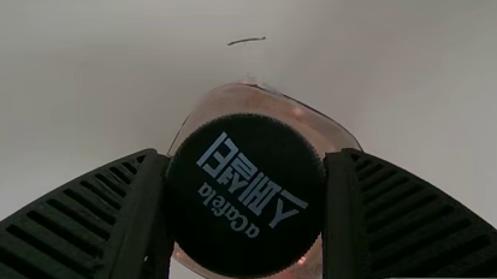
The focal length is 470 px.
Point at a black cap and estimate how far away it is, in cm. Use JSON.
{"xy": [246, 177], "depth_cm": 11.4}
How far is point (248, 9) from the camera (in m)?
0.282
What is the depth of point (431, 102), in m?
0.274
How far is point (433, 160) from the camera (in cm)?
27.1
